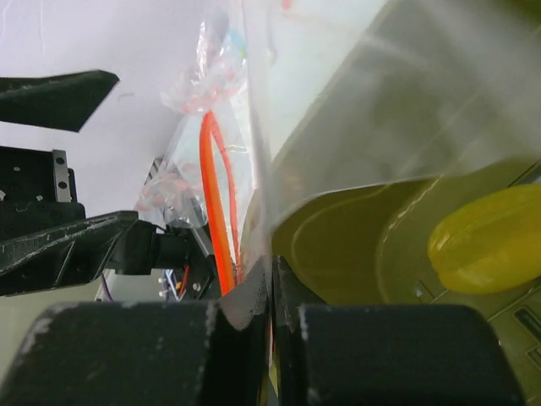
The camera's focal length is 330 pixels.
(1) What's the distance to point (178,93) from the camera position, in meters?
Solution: 0.748 m
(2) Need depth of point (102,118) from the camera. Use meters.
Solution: 0.700 m
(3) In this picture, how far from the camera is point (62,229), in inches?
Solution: 7.7 in
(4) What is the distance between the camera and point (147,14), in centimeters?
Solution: 63.3 cm
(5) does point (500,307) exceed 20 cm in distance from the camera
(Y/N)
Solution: Y
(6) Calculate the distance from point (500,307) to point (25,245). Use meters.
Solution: 0.328 m
